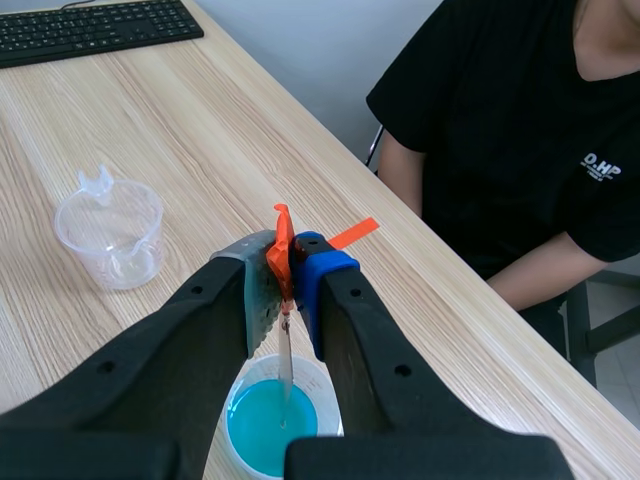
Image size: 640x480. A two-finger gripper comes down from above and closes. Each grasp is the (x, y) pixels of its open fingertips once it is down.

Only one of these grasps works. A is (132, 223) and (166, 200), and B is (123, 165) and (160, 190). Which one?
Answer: A

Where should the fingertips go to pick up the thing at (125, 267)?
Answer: [[122, 226], [165, 191]]

